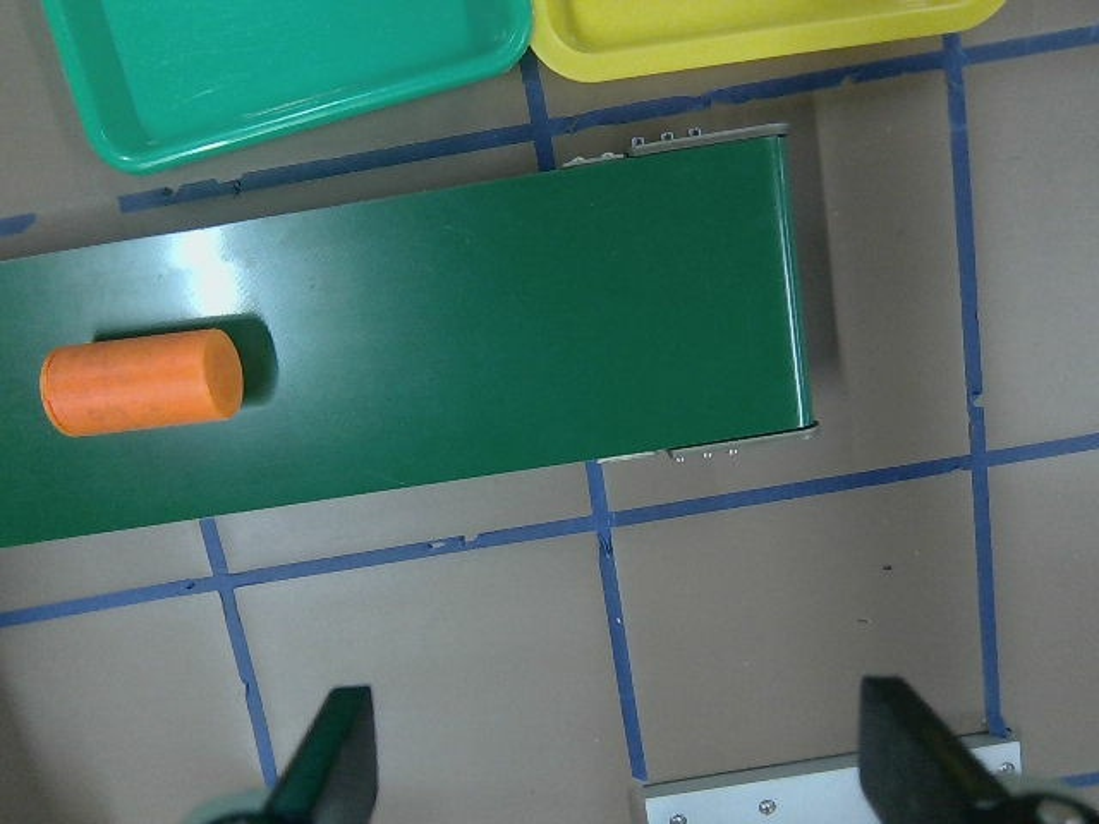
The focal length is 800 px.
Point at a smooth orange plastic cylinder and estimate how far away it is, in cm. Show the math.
Pixel: (177, 378)
Edges: (136, 339), (147, 427)
Size in the image = √((147 - 136)² + (427 - 339)²) = 89 px
Physical size ≈ 4.4 cm
Depth = focal length · physical size / size in the image = 800 · 4.4 / 89 = 39.6 cm
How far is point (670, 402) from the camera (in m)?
0.412
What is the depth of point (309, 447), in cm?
41.9
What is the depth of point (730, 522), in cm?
50.2
